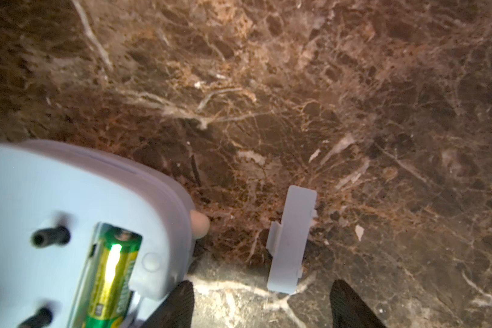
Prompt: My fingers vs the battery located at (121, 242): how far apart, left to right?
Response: Left: 5 centimeters.

